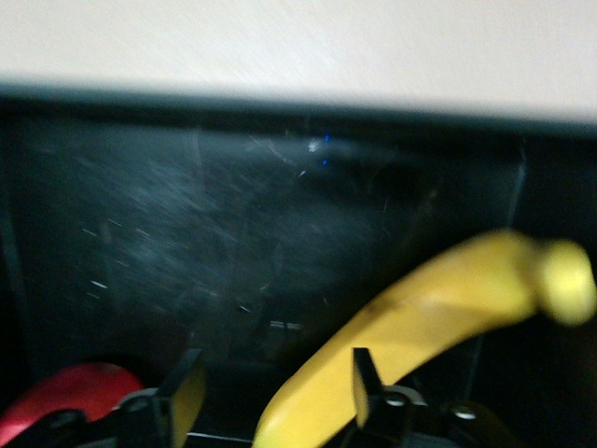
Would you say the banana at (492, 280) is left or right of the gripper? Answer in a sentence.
From the hand's current position, the banana at (492, 280) is to the right.
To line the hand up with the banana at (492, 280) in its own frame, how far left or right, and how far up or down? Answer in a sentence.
In the gripper's own frame, pointing the fingers straight at the banana at (492, 280) calls for a shift of 10.0 centimetres to the right and 3.7 centimetres up.
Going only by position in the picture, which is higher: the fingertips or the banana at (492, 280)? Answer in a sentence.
The banana at (492, 280) is higher in the picture.
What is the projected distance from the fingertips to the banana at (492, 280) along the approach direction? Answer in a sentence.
In the pointing direction, the distance still to close between the jaws and the banana at (492, 280) is 0.8 centimetres.
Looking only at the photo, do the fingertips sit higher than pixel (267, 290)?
No.
